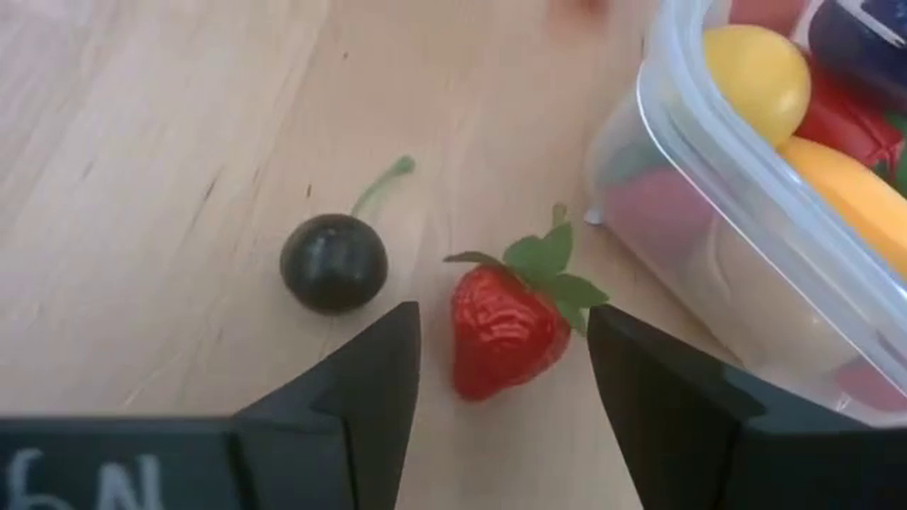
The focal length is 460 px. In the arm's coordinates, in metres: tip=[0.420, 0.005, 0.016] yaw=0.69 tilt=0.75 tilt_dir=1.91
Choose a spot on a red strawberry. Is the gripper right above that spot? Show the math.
Red strawberry: at (503, 325)
Going straight down, the gripper lands at: (494, 330)
Error right in the picture ≈ 0.003 m
Error up in the picture ≈ 0.002 m
Picture right, in the arm's axes = (cos(yaw), sin(yaw)) = (cos(0.69), sin(0.69)) = (0.771, 0.637)
Picture up, in the arm's axes = (-sin(yaw), cos(yaw)) = (-0.637, 0.771)
Move = error right · picture right + error up · picture up = 0.003 · (0.771, 0.637) + 0.002 · (-0.637, 0.771) = (0.001, 0.003) m
Target = tip + move = (0.420, 0.005) + (0.001, 0.003) = (0.421, 0.008) m
Distance to move = √(0.001² + 0.003²) = 0.003 m
Lined up (within 0.02 m)? 0.003 < 0.02, so yes
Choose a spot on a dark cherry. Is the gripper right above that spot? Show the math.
Dark cherry: at (335, 262)
Going straight down, the gripper lands at: (494, 330)
Error right in the picture ≈ -0.038 m
Error up in the picture ≈ 0.014 m
Picture right, in the arm's axes = (cos(yaw), sin(yaw)) = (cos(0.69), sin(0.69)) = (0.771, 0.637)
Picture up, in the arm's axes = (-sin(yaw), cos(yaw)) = (-0.637, 0.771)
Move = error right · picture right + error up · picture up = -0.038 · (0.771, 0.637) + 0.014 · (-0.637, 0.771) = (-0.038, -0.013) m
Target = tip + move = (0.420, 0.005) + (-0.038, -0.013) = (0.382, -0.008) m
Distance to move = √((-0.038)² + (-0.013)²) = 0.040 m
Lined up (within 0.02 m)? 0.040 ≥ 0.02, so no
